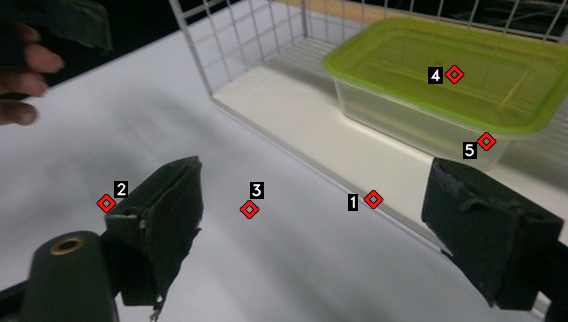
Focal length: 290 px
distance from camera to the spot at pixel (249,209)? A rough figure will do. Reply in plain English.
The spot at pixel (249,209) sits 225 millimetres from the camera.

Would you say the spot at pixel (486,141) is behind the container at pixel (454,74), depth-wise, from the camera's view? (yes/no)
No

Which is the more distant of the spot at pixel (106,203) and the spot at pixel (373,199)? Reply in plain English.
Out of the spot at pixel (106,203) and the spot at pixel (373,199), the one further from the camera is the spot at pixel (106,203).

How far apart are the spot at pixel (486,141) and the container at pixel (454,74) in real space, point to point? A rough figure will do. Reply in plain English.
The real-world distance between the spot at pixel (486,141) and the container at pixel (454,74) is approximately 109 millimetres.

